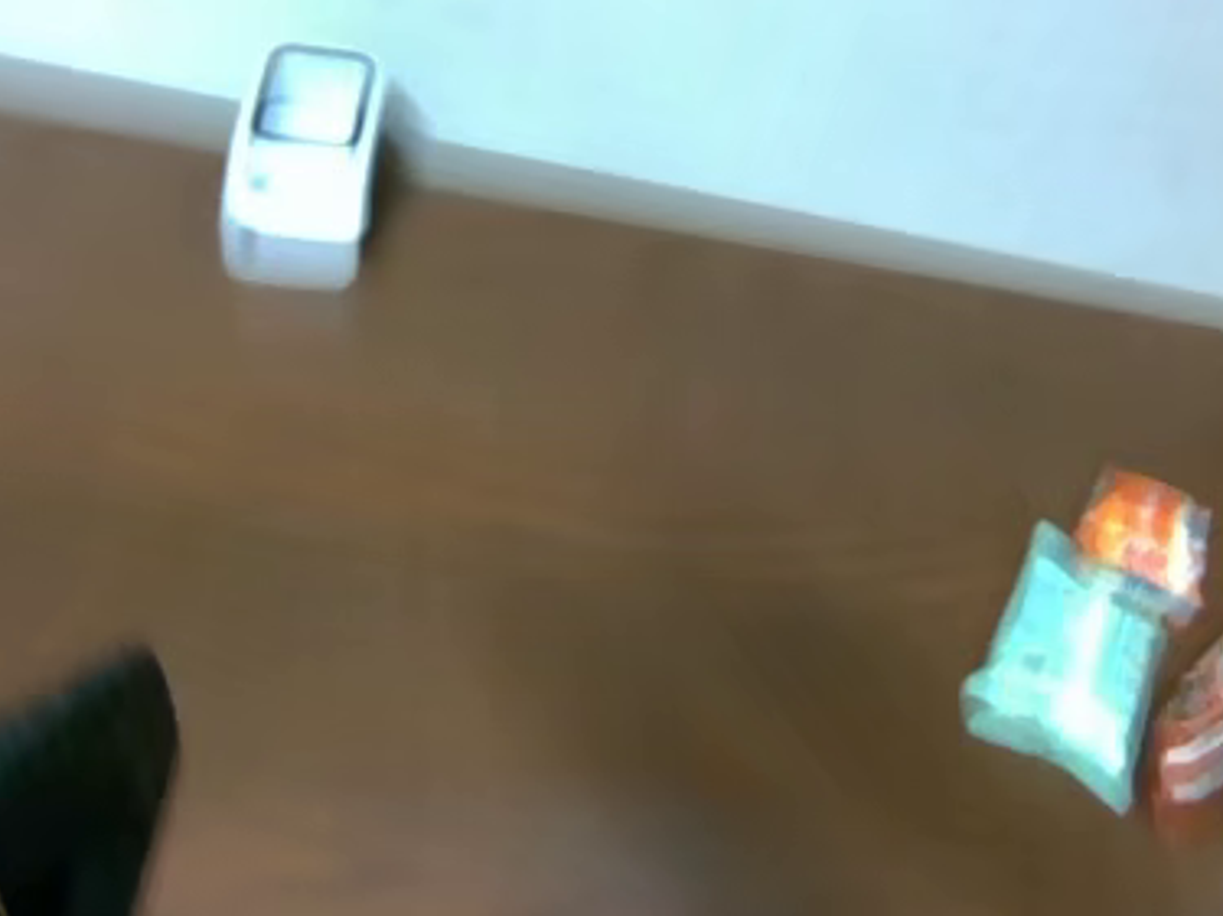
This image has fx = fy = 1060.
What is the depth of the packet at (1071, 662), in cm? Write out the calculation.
Real span ≈ 7.8 cm
Endpoints: (1000, 630), (1145, 696)
Span in the image = √((1145 - 1000)² + (696 - 630)²) = 159 px
Depth = focal length · real span / span in the image = 1060 · 7.8 / 159 = 52.0 cm
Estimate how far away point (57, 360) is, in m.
0.61
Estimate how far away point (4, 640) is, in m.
0.48
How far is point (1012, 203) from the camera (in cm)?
81.3
